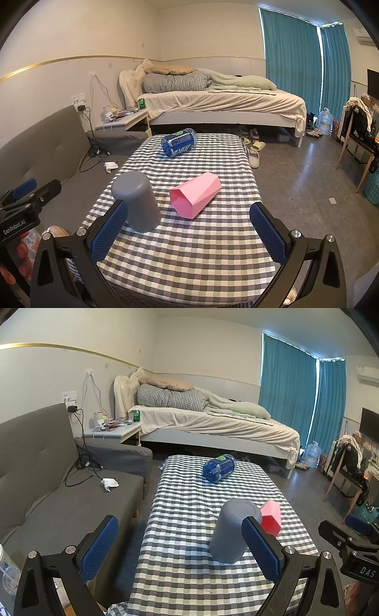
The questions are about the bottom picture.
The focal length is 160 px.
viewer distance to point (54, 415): 59.7 cm.
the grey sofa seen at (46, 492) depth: 53.3 cm.
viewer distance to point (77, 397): 87.6 cm.
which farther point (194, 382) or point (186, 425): Point (194, 382).
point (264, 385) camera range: 259.2 cm.
